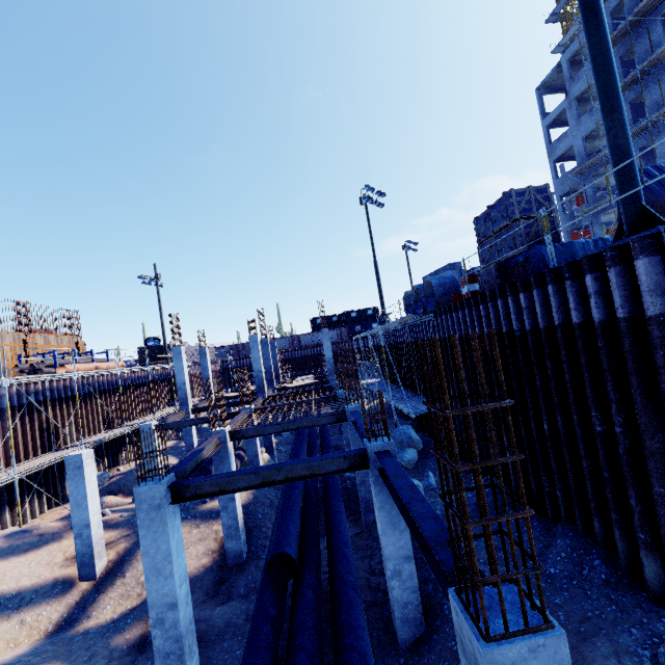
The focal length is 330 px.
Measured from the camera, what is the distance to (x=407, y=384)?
20391mm

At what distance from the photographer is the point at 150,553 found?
6.90 metres

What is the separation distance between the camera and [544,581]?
704 centimetres

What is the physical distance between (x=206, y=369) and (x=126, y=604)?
17449mm

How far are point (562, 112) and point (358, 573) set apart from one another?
46.8 metres

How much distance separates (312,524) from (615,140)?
37.9 ft

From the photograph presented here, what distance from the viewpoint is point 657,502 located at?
18.2 ft

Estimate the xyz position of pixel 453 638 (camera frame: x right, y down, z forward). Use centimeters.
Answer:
(236, 597, 649)

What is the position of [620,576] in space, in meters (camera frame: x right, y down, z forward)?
(5.55, 4.69, 6.40)

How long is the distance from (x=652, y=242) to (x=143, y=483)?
33.8 feet

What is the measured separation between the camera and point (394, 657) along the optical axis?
7066mm

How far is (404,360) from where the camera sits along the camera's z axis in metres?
20.0

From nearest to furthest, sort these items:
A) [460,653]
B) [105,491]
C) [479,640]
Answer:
1. [479,640]
2. [460,653]
3. [105,491]

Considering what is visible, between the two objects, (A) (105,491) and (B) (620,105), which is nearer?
(B) (620,105)

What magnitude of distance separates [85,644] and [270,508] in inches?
276

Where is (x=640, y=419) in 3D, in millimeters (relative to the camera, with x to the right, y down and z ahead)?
(5212, 1468, 5625)

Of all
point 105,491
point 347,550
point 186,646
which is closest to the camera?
point 186,646

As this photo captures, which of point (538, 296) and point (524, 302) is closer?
point (538, 296)

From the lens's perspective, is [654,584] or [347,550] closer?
[654,584]

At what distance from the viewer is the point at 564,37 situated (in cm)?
4388

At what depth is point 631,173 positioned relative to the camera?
5.96 metres

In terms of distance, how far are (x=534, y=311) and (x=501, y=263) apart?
3.03 metres

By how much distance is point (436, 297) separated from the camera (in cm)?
1509
